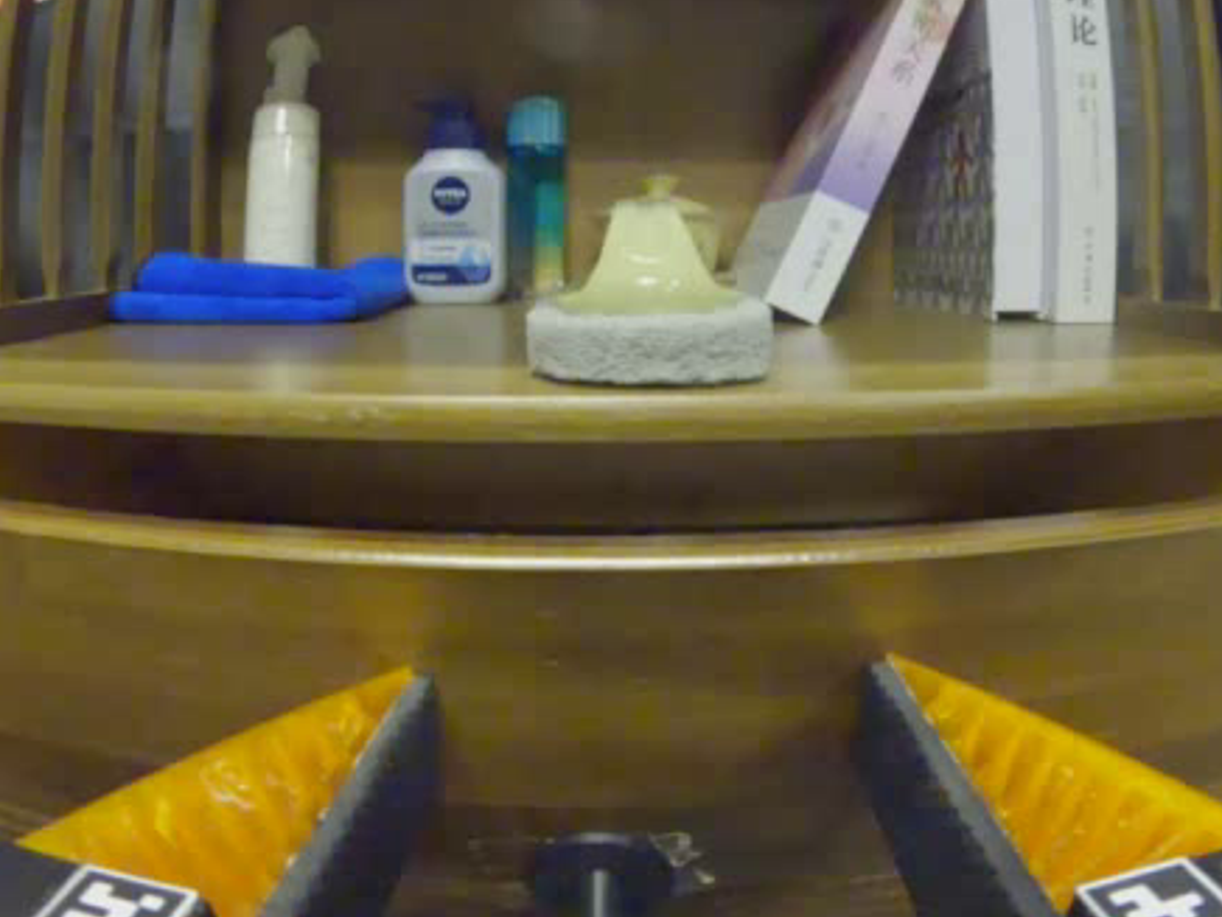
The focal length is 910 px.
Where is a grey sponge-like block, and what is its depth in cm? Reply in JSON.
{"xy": [581, 346], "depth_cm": 25.5}
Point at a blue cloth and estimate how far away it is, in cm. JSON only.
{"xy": [194, 290], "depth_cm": 42.2}
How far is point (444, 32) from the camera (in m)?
0.552
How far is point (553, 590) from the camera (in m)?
0.139
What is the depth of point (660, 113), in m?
0.567
